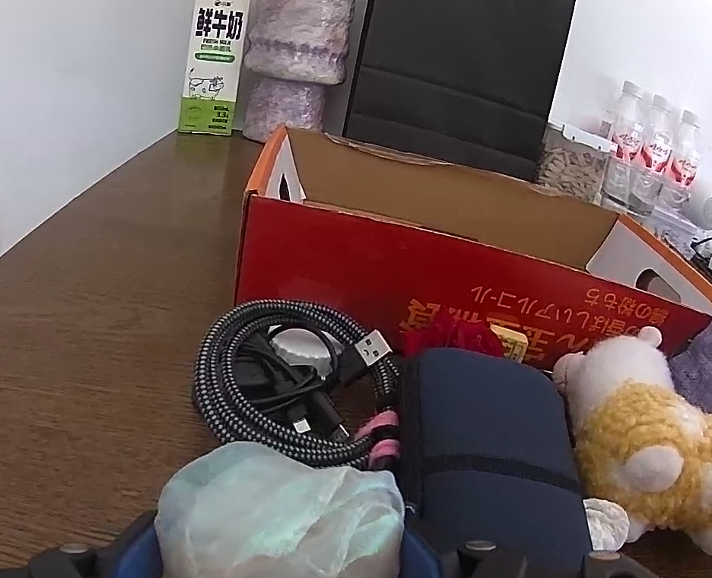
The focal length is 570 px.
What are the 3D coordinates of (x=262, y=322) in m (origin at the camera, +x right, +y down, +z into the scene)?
(-0.042, 0.015, 0.250)

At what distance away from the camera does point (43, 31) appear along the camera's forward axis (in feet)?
2.42

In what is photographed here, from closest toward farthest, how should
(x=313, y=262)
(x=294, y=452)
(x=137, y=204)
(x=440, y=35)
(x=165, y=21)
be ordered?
(x=294, y=452) → (x=313, y=262) → (x=137, y=204) → (x=440, y=35) → (x=165, y=21)

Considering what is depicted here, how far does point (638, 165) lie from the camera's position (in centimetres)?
73.8

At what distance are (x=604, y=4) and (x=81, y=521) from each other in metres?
0.92

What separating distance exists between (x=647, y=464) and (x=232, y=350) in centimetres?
17.2

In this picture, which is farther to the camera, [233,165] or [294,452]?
[233,165]

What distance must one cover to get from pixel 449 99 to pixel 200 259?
18.56 inches

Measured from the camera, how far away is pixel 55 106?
791 mm

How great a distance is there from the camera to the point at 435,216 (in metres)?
0.51

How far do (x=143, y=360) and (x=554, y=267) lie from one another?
20.8cm

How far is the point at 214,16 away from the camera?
666mm

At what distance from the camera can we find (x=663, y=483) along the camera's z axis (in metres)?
0.19

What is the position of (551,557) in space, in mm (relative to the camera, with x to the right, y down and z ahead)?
(64, 81, 156)

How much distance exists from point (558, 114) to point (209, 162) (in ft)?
1.77

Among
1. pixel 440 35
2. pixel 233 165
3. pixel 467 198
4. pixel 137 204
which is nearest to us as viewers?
pixel 137 204

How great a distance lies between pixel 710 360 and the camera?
0.883ft

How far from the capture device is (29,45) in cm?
74.5

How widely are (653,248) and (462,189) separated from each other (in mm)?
177

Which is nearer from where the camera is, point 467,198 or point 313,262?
point 313,262

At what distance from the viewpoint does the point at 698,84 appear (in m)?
0.78

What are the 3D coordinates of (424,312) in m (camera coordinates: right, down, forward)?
(0.035, 0.011, 0.292)

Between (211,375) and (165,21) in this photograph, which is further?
(165,21)
